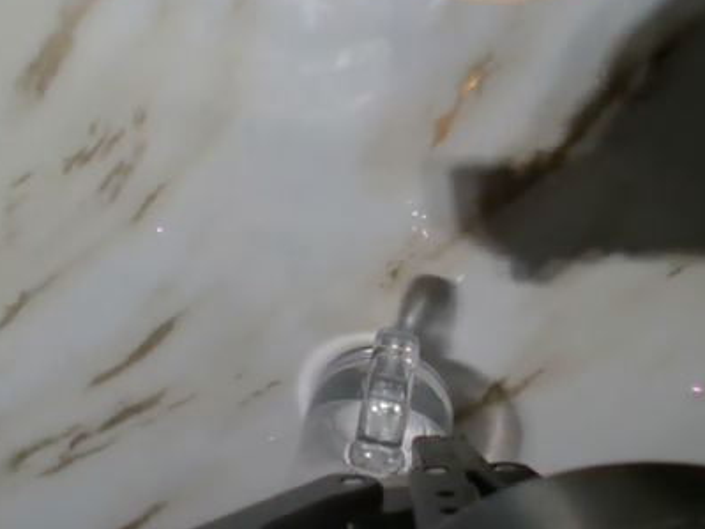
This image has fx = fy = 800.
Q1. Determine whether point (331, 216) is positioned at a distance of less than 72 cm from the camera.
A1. Yes.

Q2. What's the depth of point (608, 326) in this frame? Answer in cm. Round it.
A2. Approx. 38 cm.

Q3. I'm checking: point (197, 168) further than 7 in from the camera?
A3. Yes.

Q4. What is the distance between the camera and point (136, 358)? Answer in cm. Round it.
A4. Approx. 42 cm.

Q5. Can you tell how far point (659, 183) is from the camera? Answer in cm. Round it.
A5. Approx. 35 cm.

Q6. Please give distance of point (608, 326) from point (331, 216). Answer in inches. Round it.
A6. Approx. 5 in.

